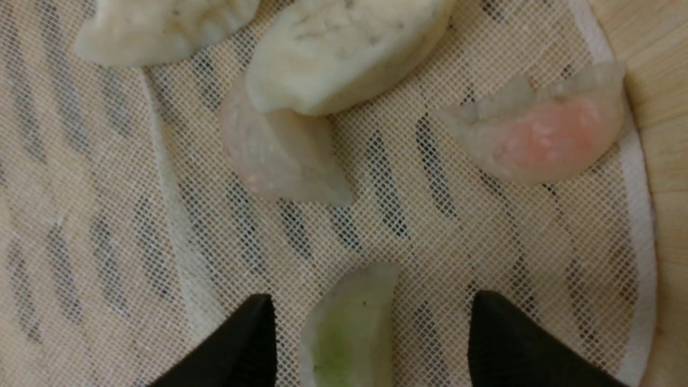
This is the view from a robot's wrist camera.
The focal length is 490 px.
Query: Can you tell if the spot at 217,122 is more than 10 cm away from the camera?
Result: yes
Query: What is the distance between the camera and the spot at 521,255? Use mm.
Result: 136 mm
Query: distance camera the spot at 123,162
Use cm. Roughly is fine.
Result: 14 cm
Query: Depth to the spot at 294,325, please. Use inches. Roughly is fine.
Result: 5 in
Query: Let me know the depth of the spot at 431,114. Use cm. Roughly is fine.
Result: 14 cm
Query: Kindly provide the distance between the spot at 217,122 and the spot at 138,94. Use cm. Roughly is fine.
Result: 2 cm
